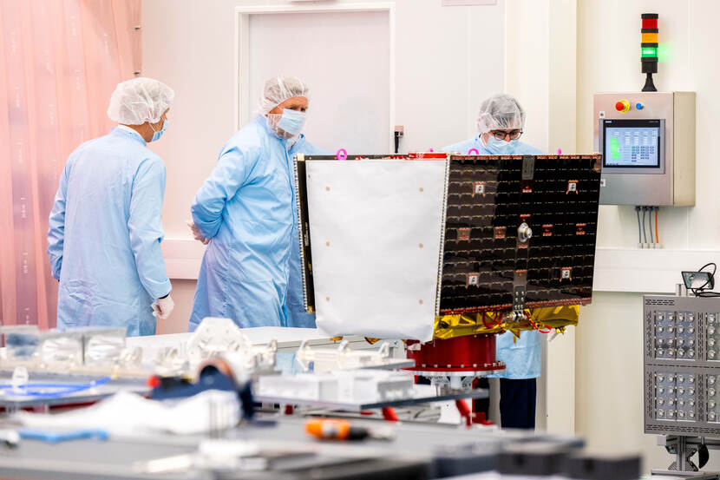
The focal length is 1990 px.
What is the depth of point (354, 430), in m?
3.412
